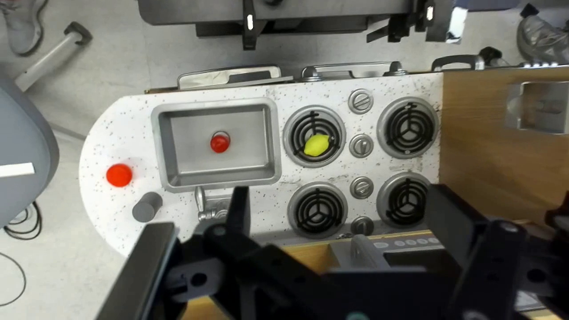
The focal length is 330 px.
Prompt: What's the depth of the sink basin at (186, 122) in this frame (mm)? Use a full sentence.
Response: The distance between the lens and the sink basin at (186, 122) is 719 mm.

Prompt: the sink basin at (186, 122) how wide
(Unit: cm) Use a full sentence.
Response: Side to side, the width of the sink basin at (186, 122) is about 25.1 cm.

